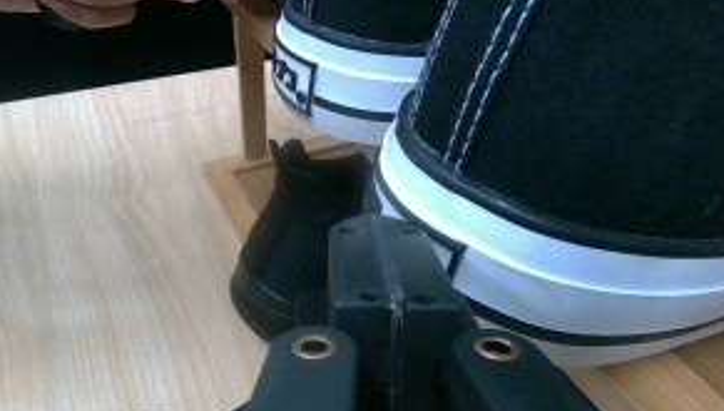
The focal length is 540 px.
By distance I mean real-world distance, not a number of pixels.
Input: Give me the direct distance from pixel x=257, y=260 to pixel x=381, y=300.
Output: roughly 238 mm
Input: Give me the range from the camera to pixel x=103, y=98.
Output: roughly 538 mm
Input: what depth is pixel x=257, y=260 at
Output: roughly 311 mm
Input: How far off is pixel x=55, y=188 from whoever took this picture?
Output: roughly 427 mm
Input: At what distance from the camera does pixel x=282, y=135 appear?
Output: roughly 516 mm
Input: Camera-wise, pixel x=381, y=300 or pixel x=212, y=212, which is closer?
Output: pixel x=381, y=300
